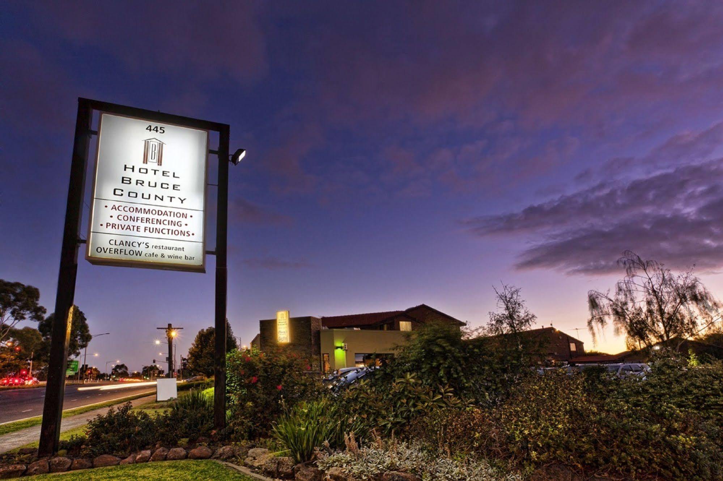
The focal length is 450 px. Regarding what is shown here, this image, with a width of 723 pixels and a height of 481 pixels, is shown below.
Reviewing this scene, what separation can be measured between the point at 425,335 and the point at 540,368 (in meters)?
2.01

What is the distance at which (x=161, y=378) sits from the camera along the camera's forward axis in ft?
57.7

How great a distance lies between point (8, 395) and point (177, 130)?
3068 cm

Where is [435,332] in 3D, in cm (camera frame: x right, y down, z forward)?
(129, 160, 790)

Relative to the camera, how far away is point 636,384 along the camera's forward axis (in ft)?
19.6

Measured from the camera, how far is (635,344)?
28375 mm

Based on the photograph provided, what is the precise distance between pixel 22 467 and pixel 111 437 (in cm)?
112

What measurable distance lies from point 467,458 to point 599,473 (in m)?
1.28

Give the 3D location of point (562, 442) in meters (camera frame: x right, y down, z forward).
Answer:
(2.06, 2.07, 4.63)

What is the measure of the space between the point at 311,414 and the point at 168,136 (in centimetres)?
655

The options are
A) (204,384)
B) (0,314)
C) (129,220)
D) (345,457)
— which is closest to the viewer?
(345,457)

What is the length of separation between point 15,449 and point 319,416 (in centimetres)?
582

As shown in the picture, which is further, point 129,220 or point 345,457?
point 129,220

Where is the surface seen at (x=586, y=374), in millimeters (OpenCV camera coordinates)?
(3998, 2388, 8023)

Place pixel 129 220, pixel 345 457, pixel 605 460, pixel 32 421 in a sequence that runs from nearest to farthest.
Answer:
pixel 605 460, pixel 345 457, pixel 129 220, pixel 32 421

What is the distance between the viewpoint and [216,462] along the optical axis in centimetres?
654

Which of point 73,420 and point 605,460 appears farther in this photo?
point 73,420

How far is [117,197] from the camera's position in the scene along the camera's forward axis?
873 cm

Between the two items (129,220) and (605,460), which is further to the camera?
(129,220)

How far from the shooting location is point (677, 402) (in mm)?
5477

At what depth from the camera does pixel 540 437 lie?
4715 mm

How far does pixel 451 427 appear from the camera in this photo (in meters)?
5.48

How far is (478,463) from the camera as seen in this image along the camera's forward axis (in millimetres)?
4828
